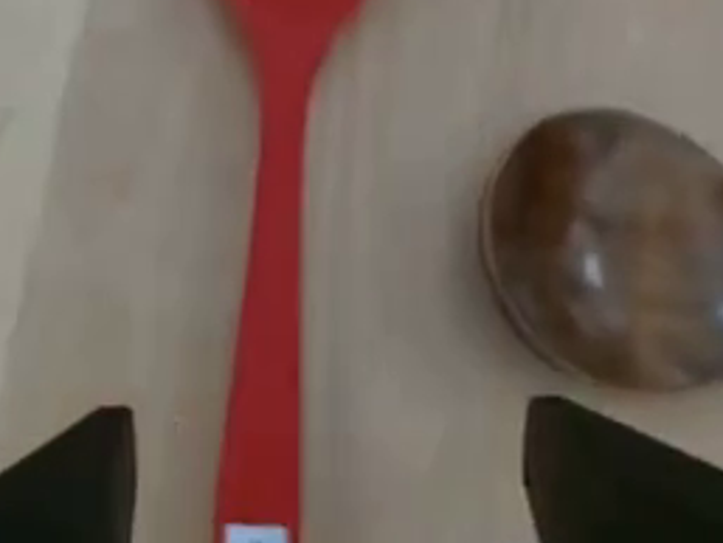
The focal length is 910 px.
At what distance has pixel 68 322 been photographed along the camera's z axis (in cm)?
18.7

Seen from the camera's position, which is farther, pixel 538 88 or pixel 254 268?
pixel 538 88

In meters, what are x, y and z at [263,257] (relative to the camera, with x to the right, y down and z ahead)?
(-0.021, -0.003, 0.188)

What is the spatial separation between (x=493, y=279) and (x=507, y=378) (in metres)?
0.02

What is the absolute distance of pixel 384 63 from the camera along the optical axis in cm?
21.2

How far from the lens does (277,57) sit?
7.71 inches

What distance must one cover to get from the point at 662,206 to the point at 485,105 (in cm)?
4.5

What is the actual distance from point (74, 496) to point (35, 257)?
0.12 m

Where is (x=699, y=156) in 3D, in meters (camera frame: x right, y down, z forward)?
(0.072, -0.025, 0.207)

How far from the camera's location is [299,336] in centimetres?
18.8

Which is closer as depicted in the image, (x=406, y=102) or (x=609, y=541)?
(x=609, y=541)

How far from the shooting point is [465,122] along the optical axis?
21.3 centimetres

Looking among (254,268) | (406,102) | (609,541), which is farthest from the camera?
(406,102)

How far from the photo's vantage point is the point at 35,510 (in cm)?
7.3

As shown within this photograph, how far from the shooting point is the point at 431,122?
21.1 centimetres

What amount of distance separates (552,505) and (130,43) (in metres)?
0.15

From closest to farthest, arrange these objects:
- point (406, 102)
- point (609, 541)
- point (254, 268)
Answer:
point (609, 541)
point (254, 268)
point (406, 102)

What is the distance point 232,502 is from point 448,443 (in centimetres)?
4.9

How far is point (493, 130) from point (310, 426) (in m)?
0.08

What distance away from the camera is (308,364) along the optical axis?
195mm

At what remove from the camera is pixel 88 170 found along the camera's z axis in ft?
0.64

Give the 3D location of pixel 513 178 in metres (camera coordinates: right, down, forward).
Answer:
(0.031, -0.019, 0.195)

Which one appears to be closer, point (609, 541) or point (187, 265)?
point (609, 541)
